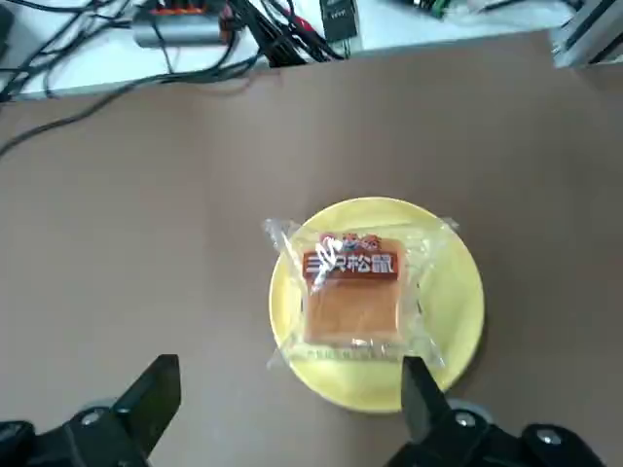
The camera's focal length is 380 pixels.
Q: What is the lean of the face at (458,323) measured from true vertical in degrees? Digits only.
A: 64
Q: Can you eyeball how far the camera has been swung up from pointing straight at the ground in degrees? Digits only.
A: 10
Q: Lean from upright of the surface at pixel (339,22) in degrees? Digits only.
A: 78
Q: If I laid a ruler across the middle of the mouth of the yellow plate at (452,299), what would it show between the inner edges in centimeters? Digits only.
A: 18
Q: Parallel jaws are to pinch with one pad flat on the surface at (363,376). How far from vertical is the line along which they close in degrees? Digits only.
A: 10
